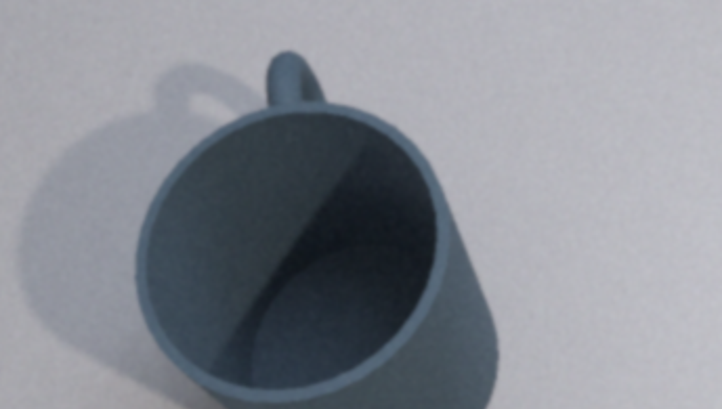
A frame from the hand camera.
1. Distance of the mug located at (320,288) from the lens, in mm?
around 406 mm
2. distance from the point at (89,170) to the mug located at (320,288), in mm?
around 102 mm
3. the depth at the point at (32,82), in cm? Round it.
around 47 cm
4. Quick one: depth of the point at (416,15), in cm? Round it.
around 45 cm
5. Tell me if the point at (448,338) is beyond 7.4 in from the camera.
yes
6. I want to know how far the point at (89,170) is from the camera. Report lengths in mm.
around 451 mm
